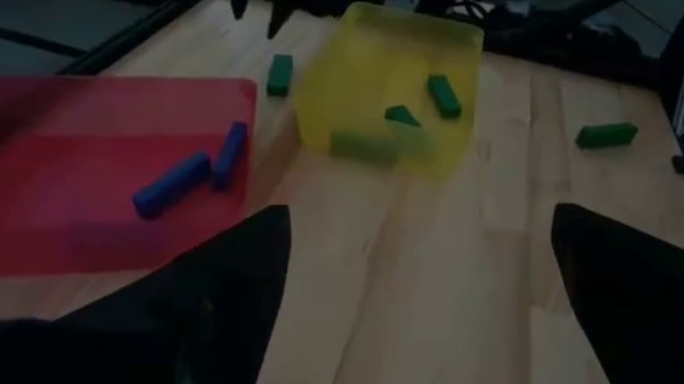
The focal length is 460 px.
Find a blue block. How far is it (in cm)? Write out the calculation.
Location: (189, 172)
Edges: (137, 210), (210, 161)
Size in the image = √((210 − 137)² + (210 − 161)²) = 88 px
Actual size ≈ 7.7 cm
Distance = focal length × actual size / size in the image = 460 × 7.7 / 88 = 40.2 cm
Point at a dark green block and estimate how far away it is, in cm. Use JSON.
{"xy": [282, 64], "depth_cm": 59.7}
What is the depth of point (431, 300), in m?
0.380
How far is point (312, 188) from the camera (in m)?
0.458
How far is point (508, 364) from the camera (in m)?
0.346
